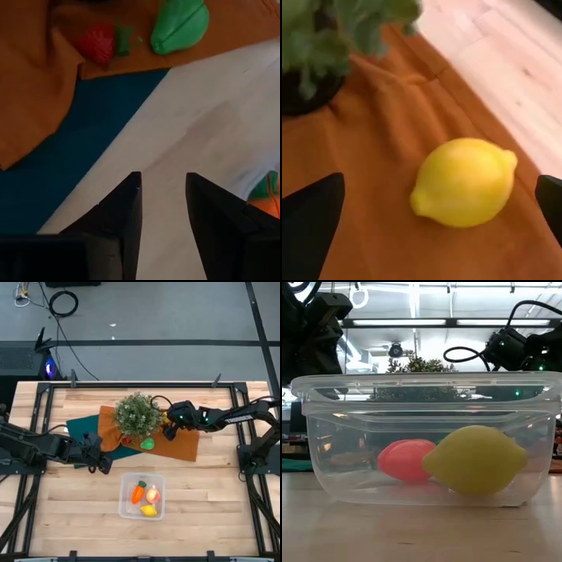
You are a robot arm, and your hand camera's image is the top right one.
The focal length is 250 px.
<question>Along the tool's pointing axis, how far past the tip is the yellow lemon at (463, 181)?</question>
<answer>Still 8 mm.</answer>
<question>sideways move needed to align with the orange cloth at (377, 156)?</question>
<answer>32 mm left.</answer>
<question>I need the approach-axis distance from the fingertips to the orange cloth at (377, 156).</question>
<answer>Around 41 mm to go.</answer>
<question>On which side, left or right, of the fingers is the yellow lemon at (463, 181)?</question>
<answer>Right!</answer>
